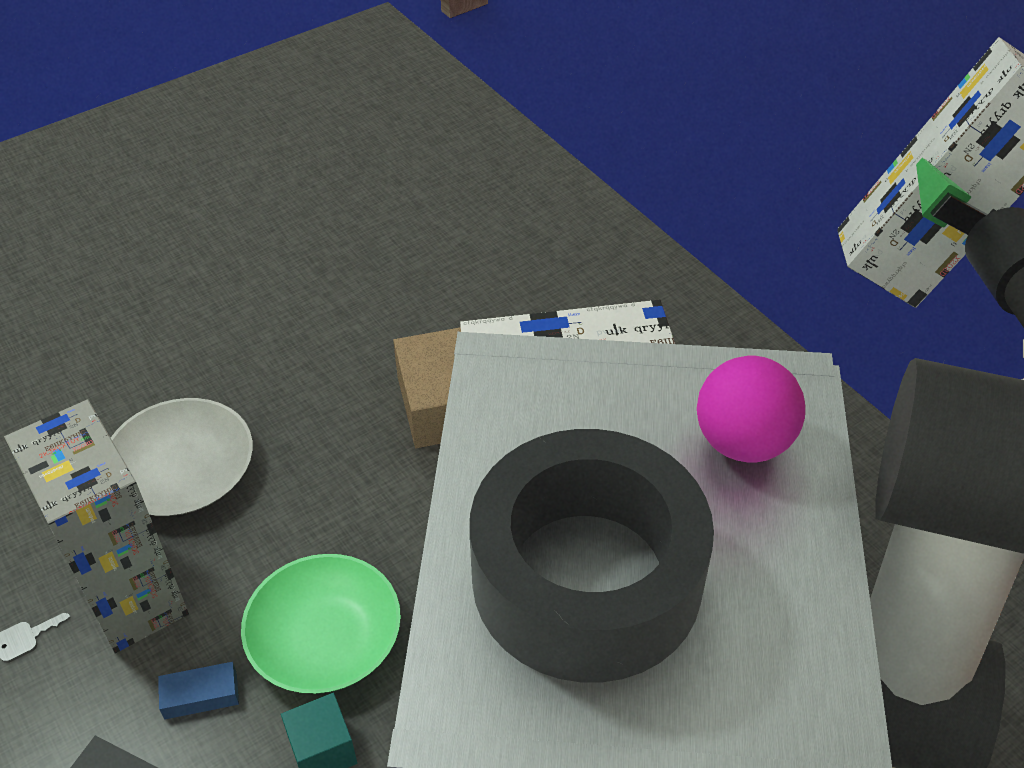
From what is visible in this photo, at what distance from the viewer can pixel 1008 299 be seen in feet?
2.809

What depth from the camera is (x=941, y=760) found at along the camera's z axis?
2.285ft

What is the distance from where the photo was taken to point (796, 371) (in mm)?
687

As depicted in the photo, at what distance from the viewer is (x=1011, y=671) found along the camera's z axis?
0.902 m

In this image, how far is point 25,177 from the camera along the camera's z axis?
51.42 inches

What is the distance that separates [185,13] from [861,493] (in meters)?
2.597

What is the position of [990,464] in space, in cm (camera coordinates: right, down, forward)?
(23.7, 4.0, 58.7)

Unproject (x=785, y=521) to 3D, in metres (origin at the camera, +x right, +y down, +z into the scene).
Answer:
(0.142, 0.072, 0.617)

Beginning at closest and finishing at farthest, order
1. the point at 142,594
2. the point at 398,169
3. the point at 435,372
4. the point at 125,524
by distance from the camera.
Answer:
the point at 125,524 < the point at 142,594 < the point at 435,372 < the point at 398,169

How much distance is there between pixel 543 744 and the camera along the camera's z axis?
0.536m

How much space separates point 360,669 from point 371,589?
6.8 centimetres

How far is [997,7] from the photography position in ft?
10.129

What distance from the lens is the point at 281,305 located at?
1.170 meters

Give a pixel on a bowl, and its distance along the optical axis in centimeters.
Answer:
[184,453], 104.2 centimeters

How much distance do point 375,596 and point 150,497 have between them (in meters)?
0.225

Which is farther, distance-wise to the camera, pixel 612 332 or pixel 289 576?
pixel 289 576

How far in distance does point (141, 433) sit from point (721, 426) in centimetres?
61.3

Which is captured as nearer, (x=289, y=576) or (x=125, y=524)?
(x=125, y=524)
